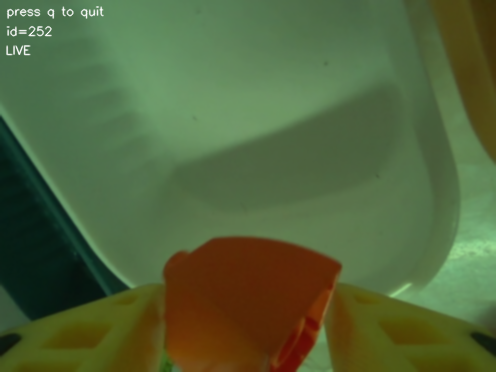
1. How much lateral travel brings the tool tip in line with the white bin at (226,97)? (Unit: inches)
0.3 in to the left
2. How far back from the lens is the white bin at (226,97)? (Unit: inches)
6.6 in
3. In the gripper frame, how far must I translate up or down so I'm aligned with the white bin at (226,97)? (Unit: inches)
1.4 in up
